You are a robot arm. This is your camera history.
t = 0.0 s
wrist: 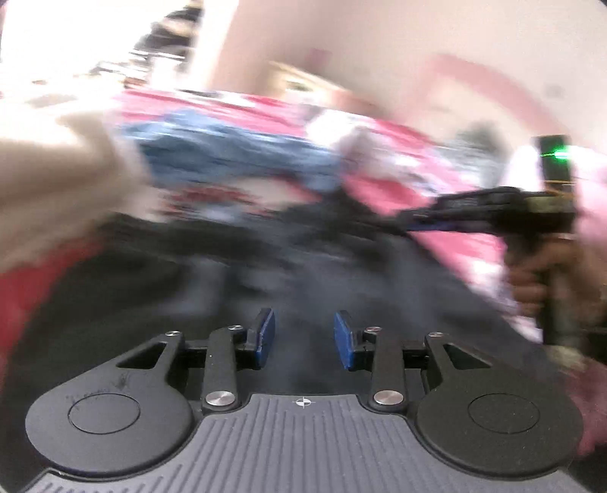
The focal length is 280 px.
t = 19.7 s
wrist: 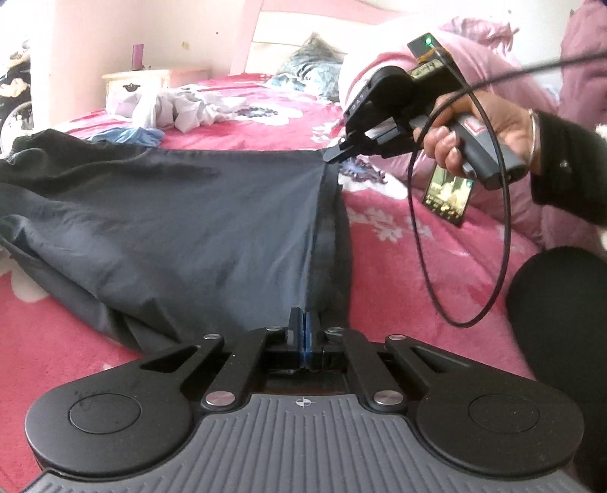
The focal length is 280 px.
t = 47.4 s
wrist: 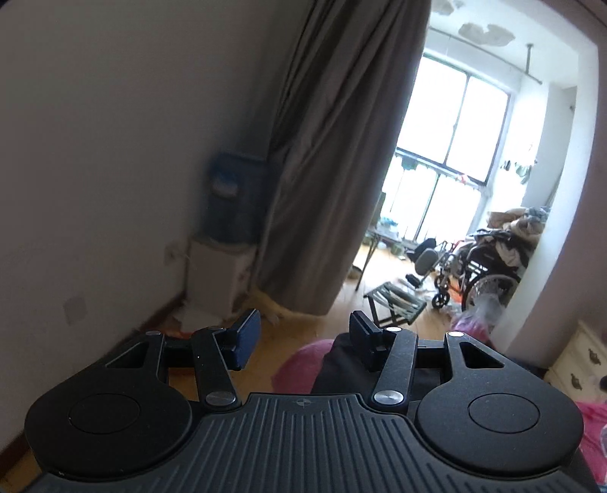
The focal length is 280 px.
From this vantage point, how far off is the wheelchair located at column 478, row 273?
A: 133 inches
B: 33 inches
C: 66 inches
C
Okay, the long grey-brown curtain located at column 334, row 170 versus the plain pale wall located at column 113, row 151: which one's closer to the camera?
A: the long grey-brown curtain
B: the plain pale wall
B
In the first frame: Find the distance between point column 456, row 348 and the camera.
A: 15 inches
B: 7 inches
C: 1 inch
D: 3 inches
D
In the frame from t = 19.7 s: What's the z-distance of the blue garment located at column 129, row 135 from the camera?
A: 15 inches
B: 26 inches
A
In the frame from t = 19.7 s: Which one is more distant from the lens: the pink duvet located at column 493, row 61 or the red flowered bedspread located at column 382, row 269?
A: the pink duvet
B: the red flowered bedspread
A
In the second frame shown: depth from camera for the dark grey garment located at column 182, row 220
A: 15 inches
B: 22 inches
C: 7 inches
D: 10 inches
D
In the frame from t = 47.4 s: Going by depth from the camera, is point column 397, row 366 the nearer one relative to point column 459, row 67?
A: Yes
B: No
A
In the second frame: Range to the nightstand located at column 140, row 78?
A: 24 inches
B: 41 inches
B
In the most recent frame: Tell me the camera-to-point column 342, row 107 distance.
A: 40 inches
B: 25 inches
A
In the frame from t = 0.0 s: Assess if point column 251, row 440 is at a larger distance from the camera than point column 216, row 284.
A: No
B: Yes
A
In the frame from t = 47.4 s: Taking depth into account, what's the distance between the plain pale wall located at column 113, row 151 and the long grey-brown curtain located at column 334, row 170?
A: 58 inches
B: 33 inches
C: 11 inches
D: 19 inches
B
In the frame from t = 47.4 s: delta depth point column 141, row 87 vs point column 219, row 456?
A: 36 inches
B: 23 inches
B
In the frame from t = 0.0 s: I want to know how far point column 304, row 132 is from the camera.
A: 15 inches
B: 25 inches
B
